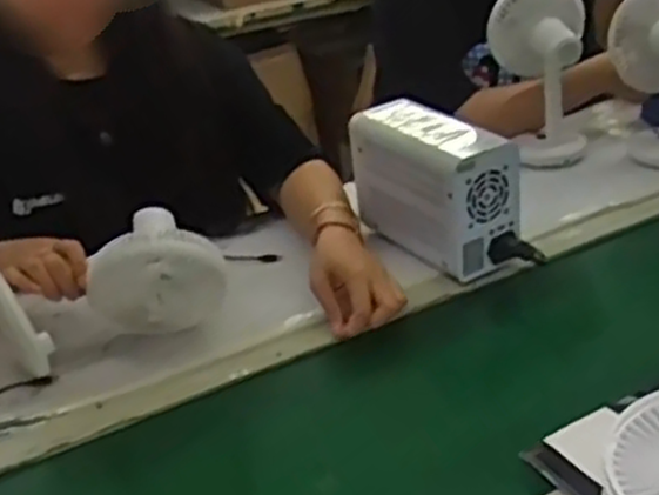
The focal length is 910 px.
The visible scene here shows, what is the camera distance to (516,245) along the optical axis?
3.196 ft

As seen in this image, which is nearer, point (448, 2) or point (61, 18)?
point (61, 18)

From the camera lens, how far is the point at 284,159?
119.1 centimetres

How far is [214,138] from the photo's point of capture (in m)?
1.177

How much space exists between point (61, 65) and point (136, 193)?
0.572ft

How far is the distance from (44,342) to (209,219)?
346 millimetres

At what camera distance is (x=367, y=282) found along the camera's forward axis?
3.017 ft

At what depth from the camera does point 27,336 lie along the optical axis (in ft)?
2.880

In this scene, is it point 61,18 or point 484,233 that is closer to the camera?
point 484,233

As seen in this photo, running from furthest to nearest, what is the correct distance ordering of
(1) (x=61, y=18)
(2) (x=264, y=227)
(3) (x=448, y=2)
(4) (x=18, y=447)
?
1. (3) (x=448, y=2)
2. (2) (x=264, y=227)
3. (1) (x=61, y=18)
4. (4) (x=18, y=447)

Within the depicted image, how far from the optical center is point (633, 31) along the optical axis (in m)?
1.166

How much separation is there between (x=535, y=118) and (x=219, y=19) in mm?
1603

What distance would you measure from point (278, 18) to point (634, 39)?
1.735 meters

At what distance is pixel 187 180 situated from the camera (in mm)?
1175

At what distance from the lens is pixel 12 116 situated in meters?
1.135

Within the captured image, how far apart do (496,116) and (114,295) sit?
60.4 cm

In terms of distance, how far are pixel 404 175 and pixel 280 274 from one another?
183 millimetres

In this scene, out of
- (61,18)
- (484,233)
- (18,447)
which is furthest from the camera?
(61,18)

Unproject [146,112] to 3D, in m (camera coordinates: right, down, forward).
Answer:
(-0.221, -0.164, 1.150)

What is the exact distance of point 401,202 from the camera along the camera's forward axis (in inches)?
40.75

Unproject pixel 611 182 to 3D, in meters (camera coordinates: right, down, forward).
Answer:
(0.392, -0.091, 1.234)

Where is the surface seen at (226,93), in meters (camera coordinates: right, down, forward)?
(-0.127, -0.192, 1.165)

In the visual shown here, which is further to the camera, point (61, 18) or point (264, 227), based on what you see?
point (264, 227)
